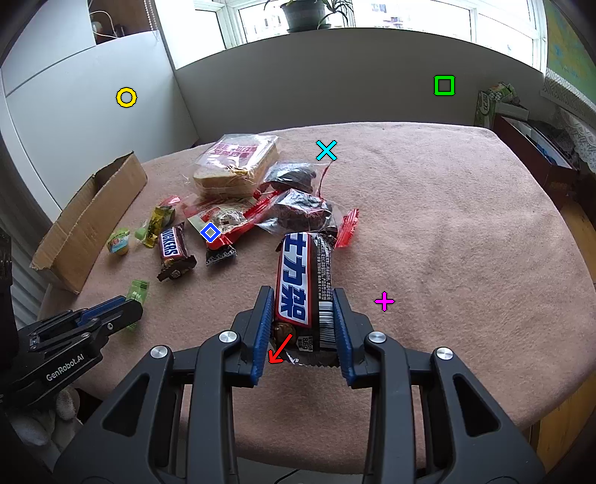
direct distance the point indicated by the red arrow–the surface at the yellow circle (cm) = 73.5
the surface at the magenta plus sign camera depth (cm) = 14.1
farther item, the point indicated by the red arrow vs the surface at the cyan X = surface at the cyan X
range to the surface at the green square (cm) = 54.3
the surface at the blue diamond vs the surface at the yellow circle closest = surface at the blue diamond
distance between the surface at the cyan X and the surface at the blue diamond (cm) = 18.2
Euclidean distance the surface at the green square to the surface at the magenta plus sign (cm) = 82.0
